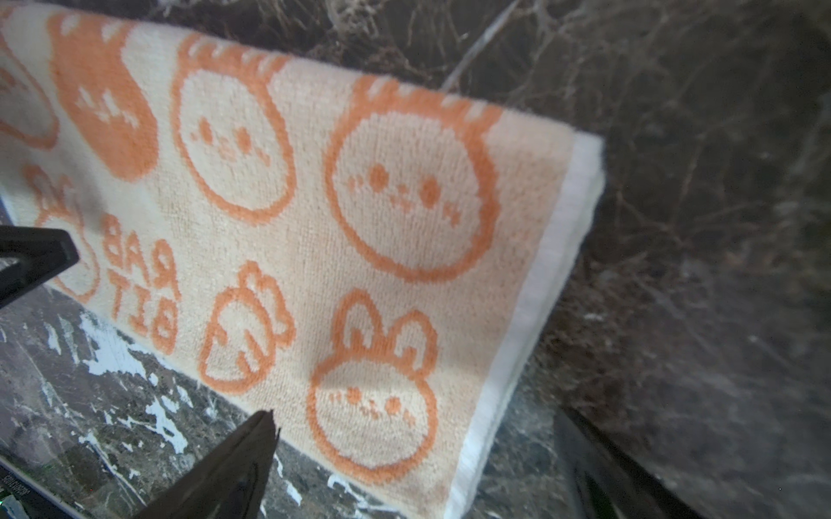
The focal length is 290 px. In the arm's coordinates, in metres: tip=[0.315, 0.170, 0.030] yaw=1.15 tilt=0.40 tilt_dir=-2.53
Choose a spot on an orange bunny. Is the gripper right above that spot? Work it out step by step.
Orange bunny: at (370, 401)
Spot straight below the gripper: (413, 420)
Error right in the picture ≈ -0.016 m
Error up in the picture ≈ 0.002 m
Picture right, in the arm's axes = (cos(yaw), sin(yaw)) = (cos(1.15), sin(1.15)) = (0.408, 0.913)
Picture up, in the arm's axes = (-sin(yaw), cos(yaw)) = (-0.913, 0.408)
Move = error right × picture right + error up × picture up = -0.016 × (0.408, 0.913) + 0.002 × (-0.913, 0.408) = (-0.008, -0.014) m
Goal = tip + move = (0.315, 0.170) + (-0.008, -0.014) = (0.307, 0.156) m
Distance to move = √((-0.008)² + (-0.014)²) = 0.016 m
Lined up (within 0.02 m)? 0.016 < 0.02, so yes
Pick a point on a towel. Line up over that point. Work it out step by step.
Towel: at (327, 228)
Spot straight below the gripper: (413, 420)
Error right in the picture ≈ -0.027 m
Error up in the picture ≈ 0.059 m
Picture right, in the arm's axes = (cos(yaw), sin(yaw)) = (cos(1.15), sin(1.15)) = (0.408, 0.913)
Picture up, in the arm's axes = (-sin(yaw), cos(yaw)) = (-0.913, 0.408)
Move = error right × picture right + error up × picture up = -0.027 × (0.408, 0.913) + 0.059 × (-0.913, 0.408) = (-0.065, -0.001) m
Goal = tip + move = (0.315, 0.170) + (-0.065, -0.001) = (0.250, 0.169) m
Distance to move = √((-0.065)² + (-0.001)²) = 0.065 m
Lined up to begin with (within 0.02 m)? 0.065 ≥ 0.02, so no
